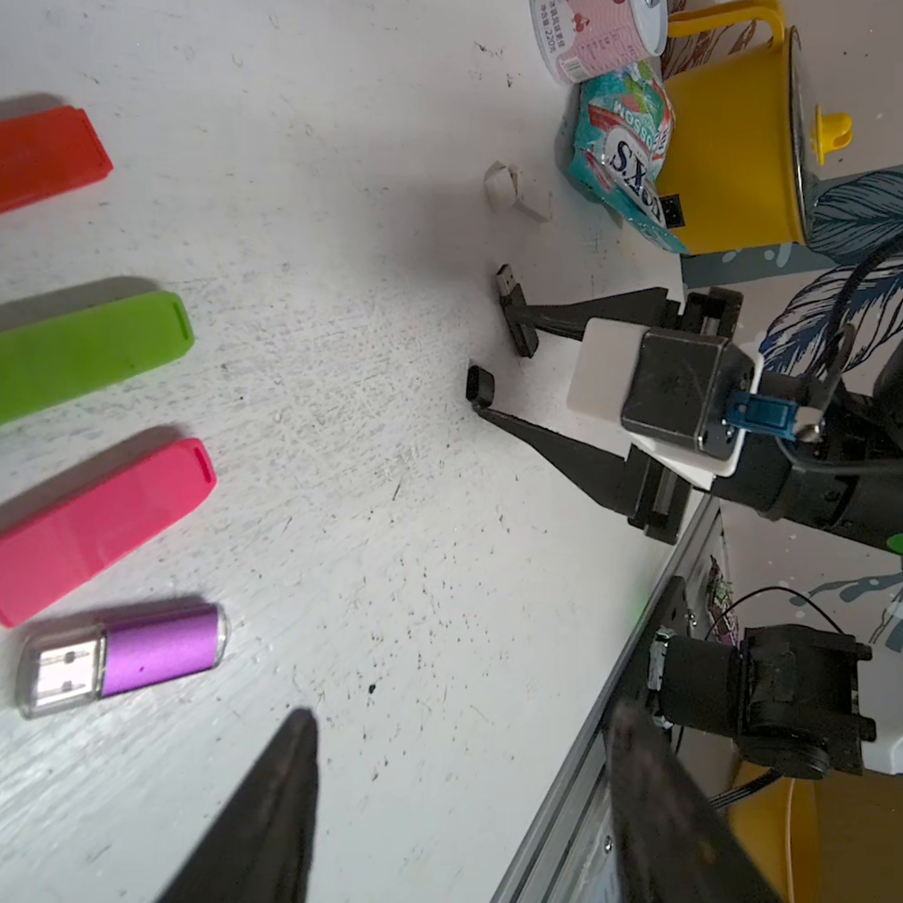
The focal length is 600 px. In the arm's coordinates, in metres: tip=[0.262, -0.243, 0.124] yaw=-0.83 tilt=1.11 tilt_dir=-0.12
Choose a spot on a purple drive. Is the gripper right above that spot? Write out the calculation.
Purple drive: pixel (161, 651)
Spot straight below the gripper: (124, 641)
Error right in the image ≈ 0.009 m
Error up in the image ≈ -0.003 m
Image right, in the arm's axes = (cos(yaw), sin(yaw)) = (cos(-0.83), sin(-0.83)) = (0.675, -0.738)
Image up, in the arm's axes = (-sin(yaw), cos(yaw)) = (0.738, 0.675)
Move = error right × image right + error up × image up = 0.009 × (0.675, -0.738) + (-0.003) × (0.738, 0.675) = (0.004, -0.009) m
Goal = tip + move = (0.262, -0.243) + (0.004, -0.009) = (0.266, -0.252) m
Length of the move = √(0.004² + (-0.009)²) = 0.010 m
Lined up (within 0.02 m)? 0.010 < 0.02, so yes
